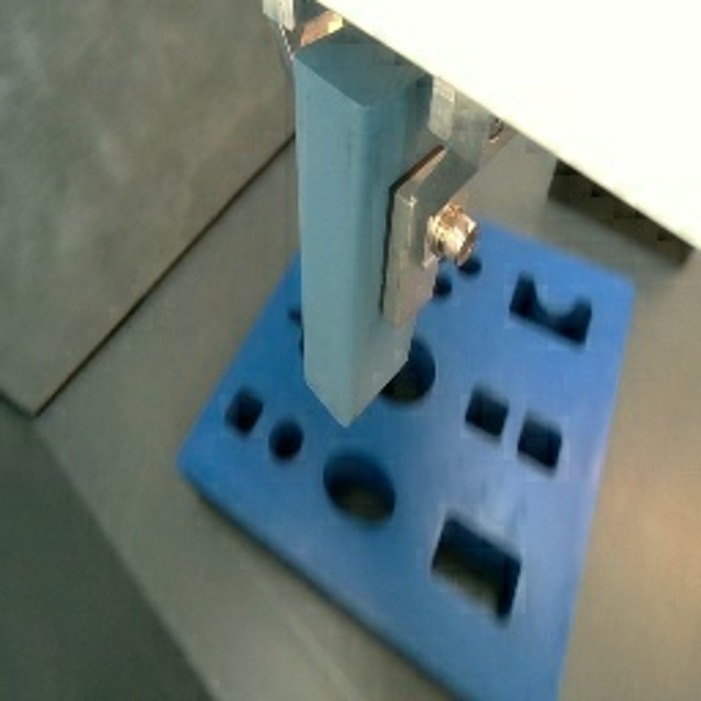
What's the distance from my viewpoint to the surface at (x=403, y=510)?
The surface at (x=403, y=510) sits about 24.3 cm away.

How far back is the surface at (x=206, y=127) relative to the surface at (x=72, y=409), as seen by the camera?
It's 6.5 cm farther away.

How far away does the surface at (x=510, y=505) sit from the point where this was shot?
Around 23.9 cm.

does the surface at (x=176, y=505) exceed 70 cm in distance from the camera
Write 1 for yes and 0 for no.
0

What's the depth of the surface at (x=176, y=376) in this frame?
Around 35.5 cm.

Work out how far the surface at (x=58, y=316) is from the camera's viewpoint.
Somewhere near 35.4 cm.

